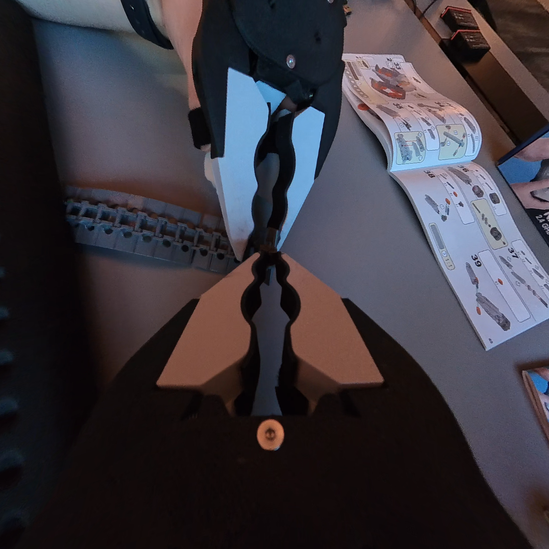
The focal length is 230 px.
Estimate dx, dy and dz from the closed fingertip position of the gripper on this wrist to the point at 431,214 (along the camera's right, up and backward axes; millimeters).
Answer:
(154, 45, -70)

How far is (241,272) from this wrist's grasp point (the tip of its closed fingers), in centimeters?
4.5

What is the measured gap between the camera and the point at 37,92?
168mm

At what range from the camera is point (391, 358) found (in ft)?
0.233

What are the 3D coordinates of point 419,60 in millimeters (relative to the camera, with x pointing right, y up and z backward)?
(207, 306, -329)

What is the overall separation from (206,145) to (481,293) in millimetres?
260

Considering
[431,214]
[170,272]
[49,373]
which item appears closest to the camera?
[49,373]

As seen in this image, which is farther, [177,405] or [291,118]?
[291,118]

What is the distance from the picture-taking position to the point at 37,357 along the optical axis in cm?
11.2

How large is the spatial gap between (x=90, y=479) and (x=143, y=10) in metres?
0.269

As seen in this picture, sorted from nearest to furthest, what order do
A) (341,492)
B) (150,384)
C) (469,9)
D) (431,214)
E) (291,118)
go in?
1. (341,492)
2. (150,384)
3. (291,118)
4. (431,214)
5. (469,9)

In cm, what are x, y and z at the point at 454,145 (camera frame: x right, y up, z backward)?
(19.5, 14.0, -25.0)

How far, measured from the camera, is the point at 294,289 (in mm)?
100

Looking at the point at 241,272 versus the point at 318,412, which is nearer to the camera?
the point at 318,412

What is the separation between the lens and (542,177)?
9.73 inches

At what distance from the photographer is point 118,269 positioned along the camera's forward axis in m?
0.154

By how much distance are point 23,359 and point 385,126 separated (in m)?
0.333

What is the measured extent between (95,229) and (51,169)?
0.051 m

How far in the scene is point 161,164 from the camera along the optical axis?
0.187 m

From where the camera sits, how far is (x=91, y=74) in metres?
0.201

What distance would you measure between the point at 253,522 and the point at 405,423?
3.9 centimetres

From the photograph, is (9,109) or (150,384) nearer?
(150,384)

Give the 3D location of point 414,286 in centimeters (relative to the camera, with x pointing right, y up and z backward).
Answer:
(12.1, -1.1, -20.0)

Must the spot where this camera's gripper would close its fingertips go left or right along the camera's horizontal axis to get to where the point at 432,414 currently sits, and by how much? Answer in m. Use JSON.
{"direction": "right", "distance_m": 0.041}

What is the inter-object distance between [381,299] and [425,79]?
335 mm

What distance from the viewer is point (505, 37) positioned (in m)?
2.245

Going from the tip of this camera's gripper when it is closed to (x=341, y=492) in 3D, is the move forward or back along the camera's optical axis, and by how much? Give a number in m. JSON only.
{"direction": "back", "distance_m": 0.111}
